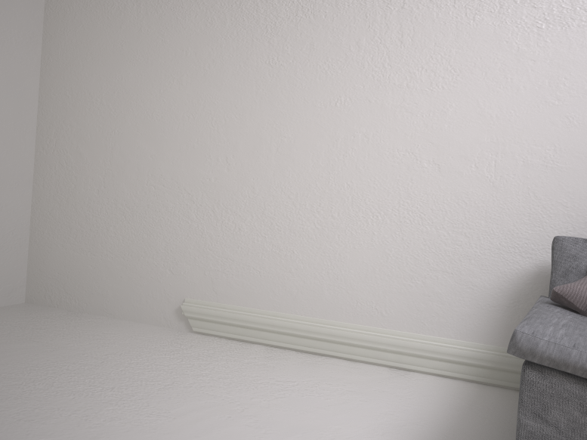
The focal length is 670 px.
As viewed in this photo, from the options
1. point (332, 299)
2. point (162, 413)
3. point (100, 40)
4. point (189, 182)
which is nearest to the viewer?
point (162, 413)

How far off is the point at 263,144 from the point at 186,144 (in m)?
0.50

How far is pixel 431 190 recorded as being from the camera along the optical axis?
332cm

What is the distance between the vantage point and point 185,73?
3.95m

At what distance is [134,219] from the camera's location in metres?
4.13

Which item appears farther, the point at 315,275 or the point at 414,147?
the point at 315,275

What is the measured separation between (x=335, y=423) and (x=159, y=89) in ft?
7.64

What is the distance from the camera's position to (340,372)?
330 centimetres

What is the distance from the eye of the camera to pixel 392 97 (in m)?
3.40

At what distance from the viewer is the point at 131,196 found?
163 inches

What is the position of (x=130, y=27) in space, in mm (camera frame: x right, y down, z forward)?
(-993, -1173, 4118)

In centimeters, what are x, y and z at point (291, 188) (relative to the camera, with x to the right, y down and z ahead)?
(-1, -17, 366)

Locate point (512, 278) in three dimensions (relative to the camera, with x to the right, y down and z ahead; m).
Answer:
(1.05, 0.28, 3.16)

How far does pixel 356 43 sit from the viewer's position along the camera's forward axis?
11.4 ft

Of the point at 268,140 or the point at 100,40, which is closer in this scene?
the point at 268,140

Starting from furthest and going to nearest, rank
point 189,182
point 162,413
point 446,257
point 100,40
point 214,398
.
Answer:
point 100,40 > point 189,182 > point 446,257 > point 214,398 > point 162,413

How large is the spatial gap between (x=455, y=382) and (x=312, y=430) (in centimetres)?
101

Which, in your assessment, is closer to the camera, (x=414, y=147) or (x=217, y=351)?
(x=414, y=147)

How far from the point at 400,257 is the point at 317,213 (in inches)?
20.3

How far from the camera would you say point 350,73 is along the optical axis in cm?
350

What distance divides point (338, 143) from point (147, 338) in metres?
1.49

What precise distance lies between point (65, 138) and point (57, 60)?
19.9 inches

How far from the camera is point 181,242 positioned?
398 centimetres
